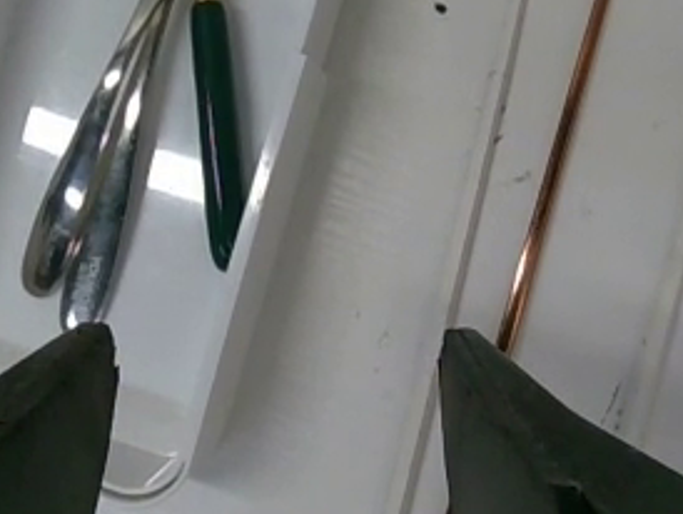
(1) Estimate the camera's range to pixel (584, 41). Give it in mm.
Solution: Around 289 mm
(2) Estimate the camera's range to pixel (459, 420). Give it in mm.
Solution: Around 129 mm
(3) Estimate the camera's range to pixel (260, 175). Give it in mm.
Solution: Around 263 mm
